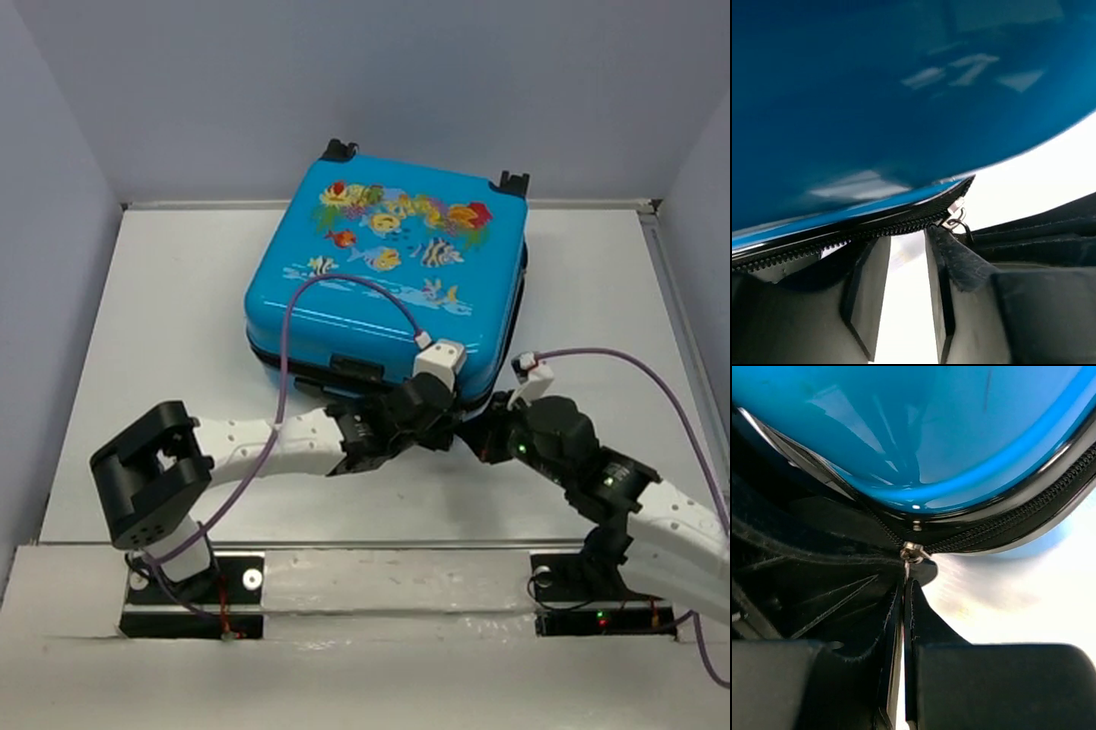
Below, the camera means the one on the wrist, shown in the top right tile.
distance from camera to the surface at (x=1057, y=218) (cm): 10.8
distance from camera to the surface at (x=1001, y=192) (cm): 26.3
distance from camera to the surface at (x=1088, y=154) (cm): 29.2
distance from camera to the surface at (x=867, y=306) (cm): 9.5
